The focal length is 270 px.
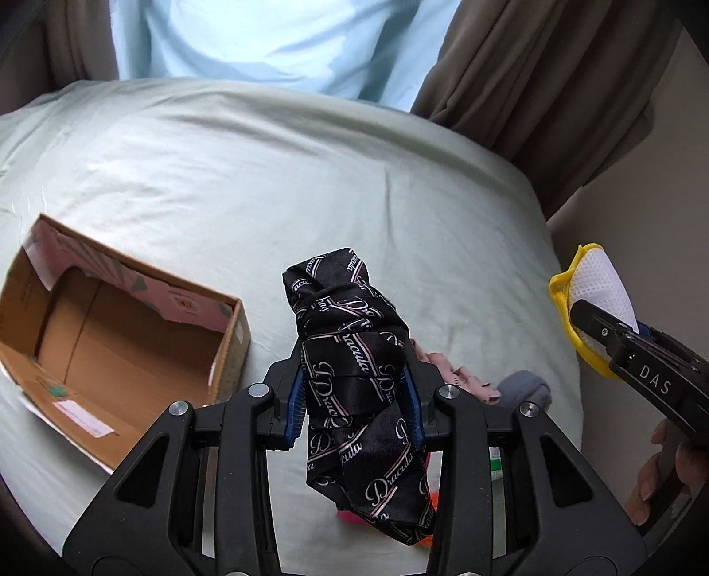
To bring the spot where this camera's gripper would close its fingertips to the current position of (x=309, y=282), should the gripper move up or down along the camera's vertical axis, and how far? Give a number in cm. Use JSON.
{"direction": "up", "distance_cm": 3.2}

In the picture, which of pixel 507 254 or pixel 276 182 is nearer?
pixel 276 182

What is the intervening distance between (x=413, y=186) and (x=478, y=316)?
22.9 centimetres

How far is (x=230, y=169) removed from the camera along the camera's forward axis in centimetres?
34.4

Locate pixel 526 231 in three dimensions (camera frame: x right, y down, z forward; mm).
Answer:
(345, -88, 469)

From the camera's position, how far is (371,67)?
0.626 metres

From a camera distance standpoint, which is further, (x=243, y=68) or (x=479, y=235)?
(x=243, y=68)

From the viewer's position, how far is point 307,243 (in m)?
0.321

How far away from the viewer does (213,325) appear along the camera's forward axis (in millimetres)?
220

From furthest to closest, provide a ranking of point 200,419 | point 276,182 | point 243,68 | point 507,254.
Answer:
point 243,68
point 507,254
point 276,182
point 200,419

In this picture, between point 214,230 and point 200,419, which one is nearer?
point 200,419

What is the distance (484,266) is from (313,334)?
0.359m

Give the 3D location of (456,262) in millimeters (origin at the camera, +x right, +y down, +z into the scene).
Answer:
(145, -18, 373)

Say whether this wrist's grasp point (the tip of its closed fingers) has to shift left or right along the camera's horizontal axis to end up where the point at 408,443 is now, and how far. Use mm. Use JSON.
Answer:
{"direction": "right", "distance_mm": 19}

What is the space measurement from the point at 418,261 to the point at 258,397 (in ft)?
1.005

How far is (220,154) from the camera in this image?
0.353m

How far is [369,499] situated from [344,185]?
1.236ft

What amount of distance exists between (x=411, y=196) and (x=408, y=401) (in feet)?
1.232

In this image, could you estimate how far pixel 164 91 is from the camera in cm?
40.6

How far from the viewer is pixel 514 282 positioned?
0.392 metres

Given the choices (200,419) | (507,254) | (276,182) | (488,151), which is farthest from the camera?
(488,151)

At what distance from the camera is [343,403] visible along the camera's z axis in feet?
0.279

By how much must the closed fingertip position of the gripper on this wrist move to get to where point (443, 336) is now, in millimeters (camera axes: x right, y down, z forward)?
(106, 38, 180)

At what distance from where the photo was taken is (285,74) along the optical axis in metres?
0.661

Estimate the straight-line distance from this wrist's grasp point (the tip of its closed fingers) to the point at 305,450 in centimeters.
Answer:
15.9

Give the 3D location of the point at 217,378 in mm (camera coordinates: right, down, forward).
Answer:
(-88, 66, 151)

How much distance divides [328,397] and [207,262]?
0.248 meters
